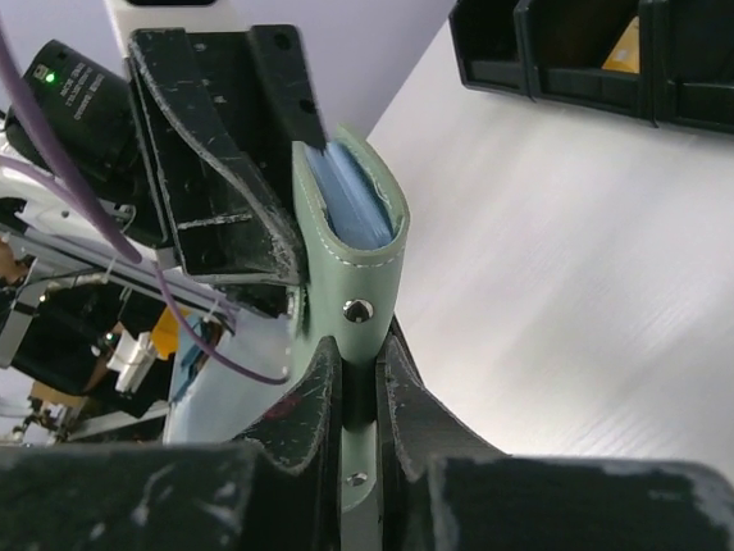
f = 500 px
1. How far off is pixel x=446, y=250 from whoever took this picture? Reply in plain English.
Looks like 44.5 centimetres.
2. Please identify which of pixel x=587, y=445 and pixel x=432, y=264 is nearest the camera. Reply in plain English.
Pixel x=587, y=445 is nearer the lens.
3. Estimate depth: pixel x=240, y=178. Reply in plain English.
Close to 16.8 centimetres.
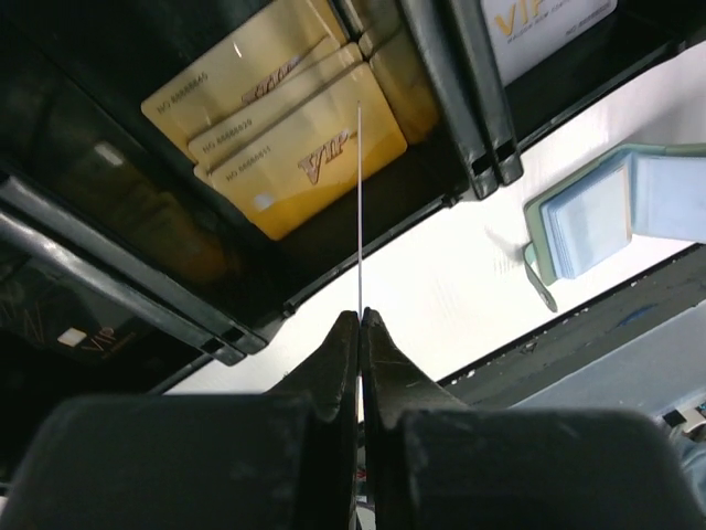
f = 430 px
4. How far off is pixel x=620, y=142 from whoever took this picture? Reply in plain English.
Looks like 28.7 centimetres.
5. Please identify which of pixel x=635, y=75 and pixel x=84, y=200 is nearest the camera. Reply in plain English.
Pixel x=84, y=200 is nearer the lens.
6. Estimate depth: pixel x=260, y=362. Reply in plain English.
Close to 30.7 centimetres.
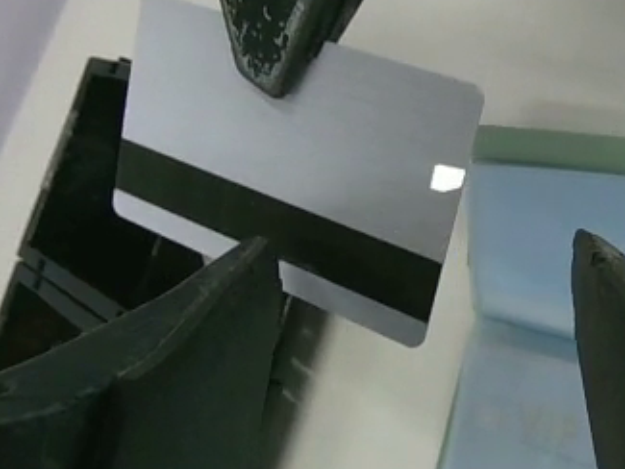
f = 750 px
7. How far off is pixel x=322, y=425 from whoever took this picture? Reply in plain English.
Looks like 36.1 centimetres.
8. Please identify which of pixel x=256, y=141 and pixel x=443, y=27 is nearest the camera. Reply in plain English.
Pixel x=256, y=141 is nearer the lens.
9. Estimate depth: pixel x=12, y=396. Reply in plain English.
Close to 7.7 centimetres.
